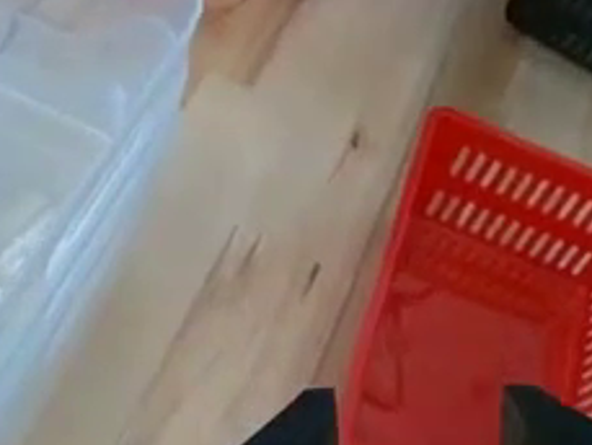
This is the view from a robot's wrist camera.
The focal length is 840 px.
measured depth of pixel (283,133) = 15.1 inches
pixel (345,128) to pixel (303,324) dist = 4.2 inches
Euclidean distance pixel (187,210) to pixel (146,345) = 2.5 inches
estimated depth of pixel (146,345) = 12.3 inches
